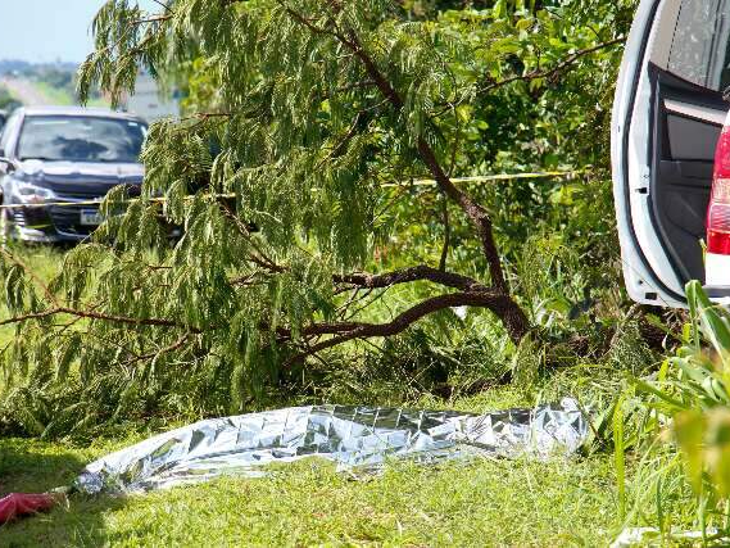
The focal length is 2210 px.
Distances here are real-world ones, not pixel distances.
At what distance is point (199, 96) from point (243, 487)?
14481 mm

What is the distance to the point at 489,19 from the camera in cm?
1609

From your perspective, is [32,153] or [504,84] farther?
[32,153]

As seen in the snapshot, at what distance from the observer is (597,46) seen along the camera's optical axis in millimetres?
12781

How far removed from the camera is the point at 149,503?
862 centimetres

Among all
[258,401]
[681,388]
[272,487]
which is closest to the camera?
[681,388]

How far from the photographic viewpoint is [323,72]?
1104 centimetres

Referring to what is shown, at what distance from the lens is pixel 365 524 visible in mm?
7627

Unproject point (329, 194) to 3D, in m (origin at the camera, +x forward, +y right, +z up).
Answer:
(10.87, -0.18, 0.39)

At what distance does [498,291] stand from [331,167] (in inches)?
47.3

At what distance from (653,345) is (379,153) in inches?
68.5

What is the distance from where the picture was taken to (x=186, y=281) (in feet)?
34.2

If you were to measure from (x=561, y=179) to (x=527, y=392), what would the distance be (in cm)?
431

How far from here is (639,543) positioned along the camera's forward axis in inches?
257

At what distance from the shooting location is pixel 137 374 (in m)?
11.4

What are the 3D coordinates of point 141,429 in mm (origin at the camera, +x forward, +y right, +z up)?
(11276, -1139, -792)

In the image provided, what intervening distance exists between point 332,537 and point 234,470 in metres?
1.78

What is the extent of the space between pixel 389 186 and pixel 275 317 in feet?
6.39

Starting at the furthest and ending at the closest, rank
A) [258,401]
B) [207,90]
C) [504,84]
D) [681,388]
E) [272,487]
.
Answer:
1. [207,90]
2. [504,84]
3. [258,401]
4. [272,487]
5. [681,388]

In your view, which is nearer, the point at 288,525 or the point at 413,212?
the point at 288,525

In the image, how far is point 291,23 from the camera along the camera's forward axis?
35.7 feet

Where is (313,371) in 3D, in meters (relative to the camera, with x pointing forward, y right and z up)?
(11.74, -0.27, -0.52)

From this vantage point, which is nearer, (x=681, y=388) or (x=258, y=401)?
(x=681, y=388)
